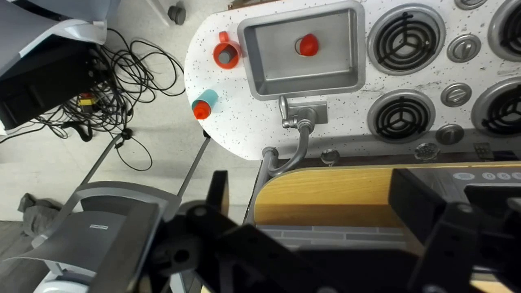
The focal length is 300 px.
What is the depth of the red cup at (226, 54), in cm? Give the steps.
Actual size ≈ 5.7 cm
Endpoints: (222, 68), (231, 40)
Size in the image = √((231 − 222)² + (68 − 40)²) = 29 px
Depth = focal length × actual size / size in the image = 300 × 5.7 / 29 = 59.0 cm
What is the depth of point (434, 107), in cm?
63.3
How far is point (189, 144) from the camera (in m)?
1.584
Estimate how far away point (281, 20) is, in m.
0.599
